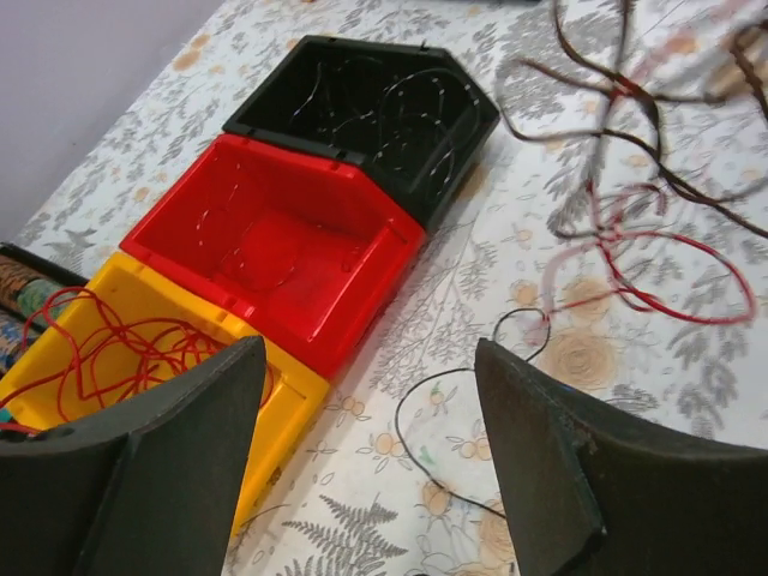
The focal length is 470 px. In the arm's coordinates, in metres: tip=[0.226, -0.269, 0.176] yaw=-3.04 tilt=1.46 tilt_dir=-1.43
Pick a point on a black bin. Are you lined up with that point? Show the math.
Black bin: at (396, 111)
Spot straight below the gripper: (444, 462)
Offset right in the picture ≈ -0.014 m
Offset up in the picture ≈ 0.275 m
Picture right, in the arm's axes = (cos(yaw), sin(yaw)) = (cos(-3.04), sin(-3.04)) = (-0.995, -0.101)
Picture up, in the arm's axes = (-sin(yaw), cos(yaw)) = (0.101, -0.995)
Move = offset right * picture right + offset up * picture up = -0.014 * (-0.995, -0.101) + 0.275 * (0.101, -0.995) = (0.042, -0.272) m
Target = tip + move = (0.226, -0.269) + (0.042, -0.272) = (0.268, -0.541) m
Distance to move = sqrt(0.042^2 + (-0.272)^2) = 0.275 m
Lined up (within 0.02 m)? 0.275 >= 0.02, so no
